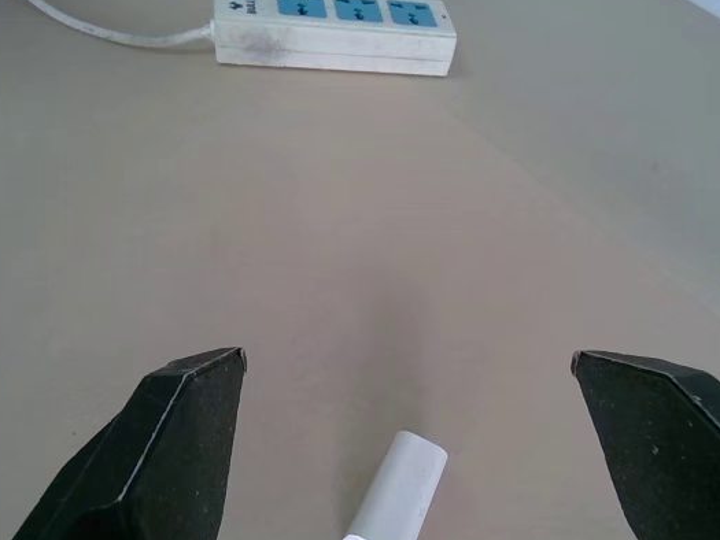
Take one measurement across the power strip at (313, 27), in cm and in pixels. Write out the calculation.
True span ≈ 17.1 cm
Edges: (212, 22), (456, 35)
Span in the image = √((456 − 212)² + (35 − 22)²) = 244 px
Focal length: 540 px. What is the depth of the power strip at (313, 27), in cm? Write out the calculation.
Distance = focal length × true span / span in the image = 540 × 17.1 / 244 = 37.8 cm
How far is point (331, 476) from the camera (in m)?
0.235
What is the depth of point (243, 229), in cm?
30.3
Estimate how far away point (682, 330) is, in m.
0.324
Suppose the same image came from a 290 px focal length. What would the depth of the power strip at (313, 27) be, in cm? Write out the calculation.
Distance = focal length × true span / span in the image = 290 × 17.1 / 244 = 20.3 cm
